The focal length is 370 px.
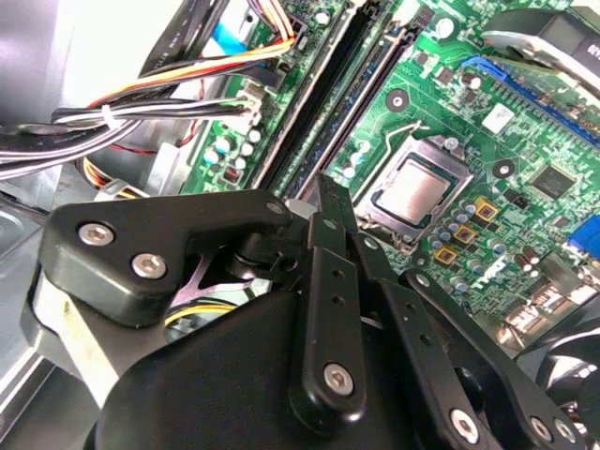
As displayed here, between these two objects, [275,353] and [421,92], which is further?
[421,92]

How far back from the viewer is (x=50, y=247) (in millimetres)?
69

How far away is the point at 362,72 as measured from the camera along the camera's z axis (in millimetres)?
186

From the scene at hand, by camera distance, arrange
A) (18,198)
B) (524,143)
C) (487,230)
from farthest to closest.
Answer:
(487,230)
(524,143)
(18,198)

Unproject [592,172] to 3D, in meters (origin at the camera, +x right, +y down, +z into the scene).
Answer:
(0.168, -0.028, 0.209)

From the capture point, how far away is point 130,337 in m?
0.071

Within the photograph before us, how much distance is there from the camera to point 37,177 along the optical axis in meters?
0.176

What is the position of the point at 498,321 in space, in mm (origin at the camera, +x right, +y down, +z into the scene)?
(144, 72, 266)

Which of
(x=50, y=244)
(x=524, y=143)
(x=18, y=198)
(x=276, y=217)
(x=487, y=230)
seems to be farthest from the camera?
(x=487, y=230)

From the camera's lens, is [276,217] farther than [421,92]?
No

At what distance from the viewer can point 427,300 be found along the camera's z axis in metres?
0.113

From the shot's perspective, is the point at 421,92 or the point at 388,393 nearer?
the point at 388,393

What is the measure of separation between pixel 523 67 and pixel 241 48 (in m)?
0.110

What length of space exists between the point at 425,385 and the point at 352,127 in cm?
15.0

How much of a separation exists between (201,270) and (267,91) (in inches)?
4.53

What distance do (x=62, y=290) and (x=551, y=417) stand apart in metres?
0.111

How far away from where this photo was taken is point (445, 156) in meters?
0.203

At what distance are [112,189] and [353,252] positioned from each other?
0.472ft

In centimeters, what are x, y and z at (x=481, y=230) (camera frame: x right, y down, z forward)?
(11.4, 0.5, 23.1)

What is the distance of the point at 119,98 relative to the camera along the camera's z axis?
0.149m

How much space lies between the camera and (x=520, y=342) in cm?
25.3

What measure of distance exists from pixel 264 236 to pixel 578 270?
0.750 feet

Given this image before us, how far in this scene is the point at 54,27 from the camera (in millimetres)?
198
